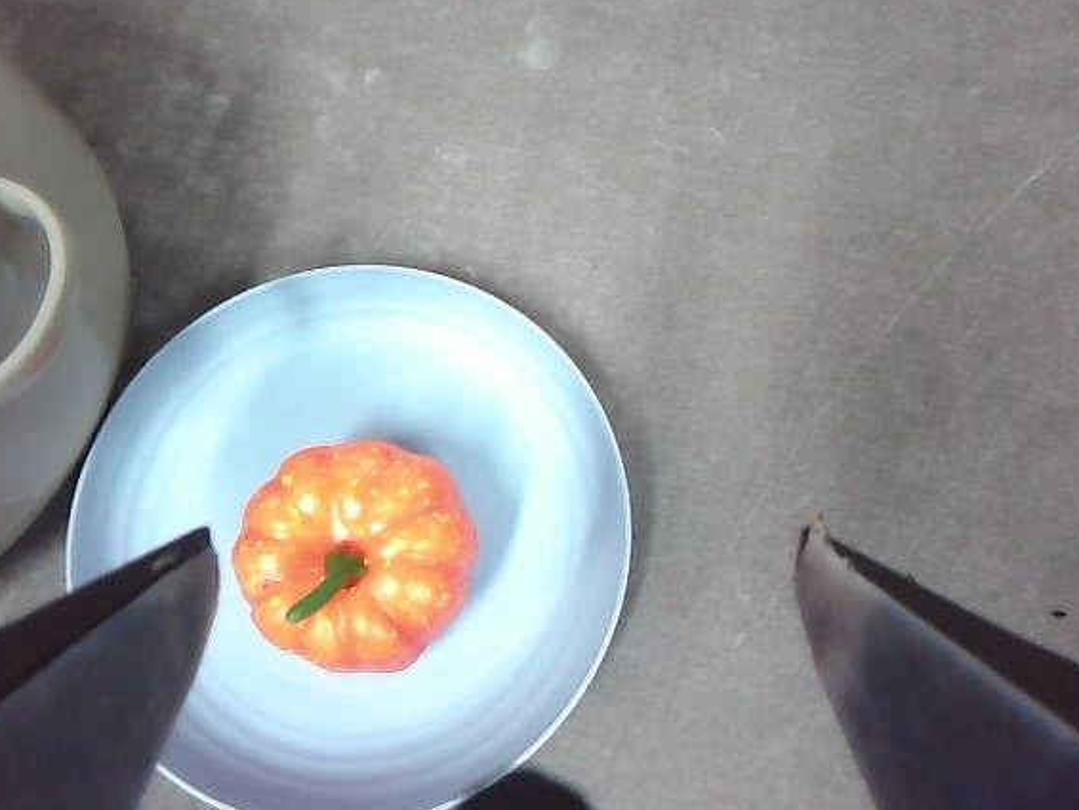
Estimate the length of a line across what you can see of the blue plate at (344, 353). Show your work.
Actual span ≈ 19.8 cm
Edges: (236, 297), (479, 787)
Span in pixels = √((479 - 236)² + (787 - 297)²) = 547 px
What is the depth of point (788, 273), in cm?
35.3
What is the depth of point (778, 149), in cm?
37.0
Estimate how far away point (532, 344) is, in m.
0.33
